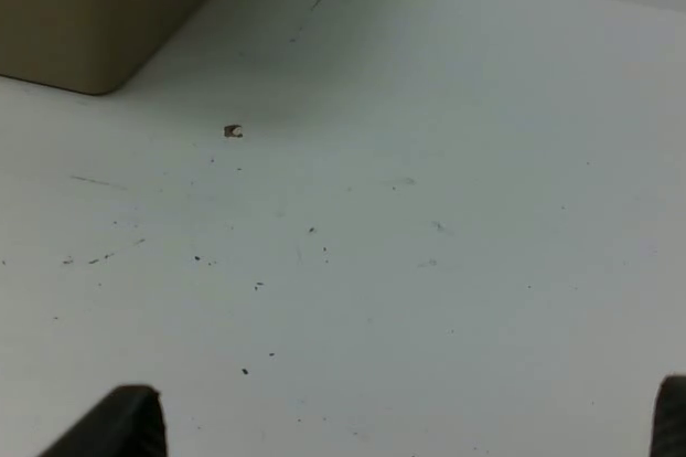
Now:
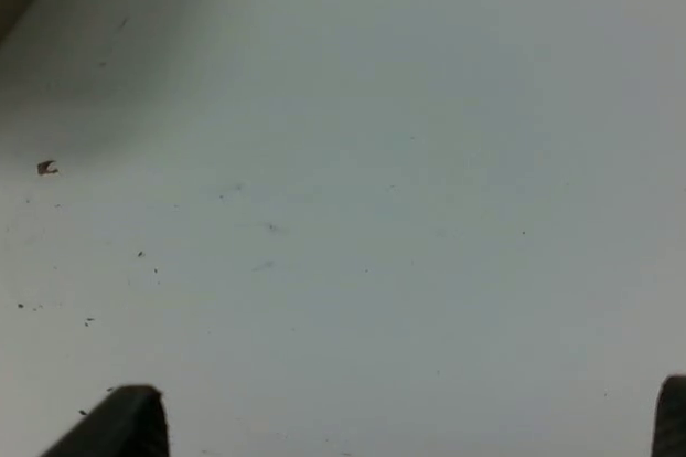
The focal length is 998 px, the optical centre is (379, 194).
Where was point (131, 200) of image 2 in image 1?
[308, 176]
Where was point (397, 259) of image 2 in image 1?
[562, 281]
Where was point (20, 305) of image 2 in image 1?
[194, 257]
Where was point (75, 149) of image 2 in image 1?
[260, 116]
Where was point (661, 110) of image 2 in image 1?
out of view
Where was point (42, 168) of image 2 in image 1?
[228, 130]
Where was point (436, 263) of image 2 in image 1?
[600, 292]
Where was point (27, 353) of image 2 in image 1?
[196, 305]
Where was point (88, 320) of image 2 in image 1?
[256, 284]
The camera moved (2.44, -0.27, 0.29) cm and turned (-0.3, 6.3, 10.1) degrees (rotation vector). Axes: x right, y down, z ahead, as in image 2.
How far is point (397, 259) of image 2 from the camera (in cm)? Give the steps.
Match in image 1: (562, 281)
Lens distortion: small
Without the rotation = (562, 281) rotated by (0.3, -6.3, -10.1) degrees = (463, 251)
Shift in x = 463 - 397 = 66 px
Pixels from centre = 463 - 379 = 84 px
Depth = (focal length * move right - pixels from centre * move ahead) / shift = (998 * 2.44 - 84 * 0.29) / 66 = (2435.12 - 24.36) / 66 = 2410.76 / 66 = 36.5 cm
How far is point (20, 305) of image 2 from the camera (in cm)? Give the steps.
Match in image 1: (194, 257)
Lens distortion: small
Without the rotation = (194, 257) rotated by (0.3, -6.3, -10.1) degrees = (92, 295)
Shift in x = 92 - 20 = 72 px
Pixels from centre = 92 - 379 = -287 px
Depth = (focal length * move right - pixels from centre * move ahead) / shift = (998 * 2.44 - (-287) * 0.29) / 72 = (2435.12 - (-83.23)) / 72 = 2518.35 / 72 = 35.0 cm
